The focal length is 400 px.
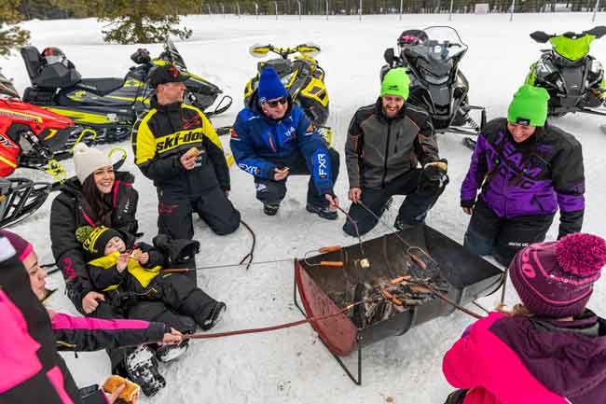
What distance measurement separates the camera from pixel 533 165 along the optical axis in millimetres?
2729

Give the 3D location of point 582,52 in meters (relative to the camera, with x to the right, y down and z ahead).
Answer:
(3.43, -1.83, 4.91)

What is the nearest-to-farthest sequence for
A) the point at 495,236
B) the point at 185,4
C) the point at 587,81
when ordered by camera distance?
the point at 495,236 → the point at 587,81 → the point at 185,4

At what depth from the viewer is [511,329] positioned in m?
1.26

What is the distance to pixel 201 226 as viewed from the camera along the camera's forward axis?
12.5 ft

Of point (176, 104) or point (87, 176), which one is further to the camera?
point (176, 104)

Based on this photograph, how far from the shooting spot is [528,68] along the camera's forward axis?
842 centimetres

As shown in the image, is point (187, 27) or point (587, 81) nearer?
point (587, 81)

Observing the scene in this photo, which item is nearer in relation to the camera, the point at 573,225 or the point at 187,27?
the point at 573,225

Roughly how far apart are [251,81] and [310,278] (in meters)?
3.66

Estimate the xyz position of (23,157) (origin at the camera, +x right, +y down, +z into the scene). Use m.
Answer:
(-2.86, -0.46, 4.09)

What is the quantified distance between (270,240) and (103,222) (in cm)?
139

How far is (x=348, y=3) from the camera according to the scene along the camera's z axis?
21.1 m

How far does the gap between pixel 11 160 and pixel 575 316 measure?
183 inches

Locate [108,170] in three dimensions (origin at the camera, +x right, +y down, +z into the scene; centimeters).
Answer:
(-129, -21, 266)

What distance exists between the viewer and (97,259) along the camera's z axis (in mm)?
2488

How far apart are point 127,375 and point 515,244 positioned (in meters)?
2.75

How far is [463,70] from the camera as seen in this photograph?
8594mm

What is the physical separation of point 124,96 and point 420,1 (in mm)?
16152

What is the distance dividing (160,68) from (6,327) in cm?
269

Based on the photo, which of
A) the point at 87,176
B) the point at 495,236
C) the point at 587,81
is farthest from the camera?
the point at 587,81

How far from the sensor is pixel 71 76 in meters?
5.30

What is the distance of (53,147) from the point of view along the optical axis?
14.3ft
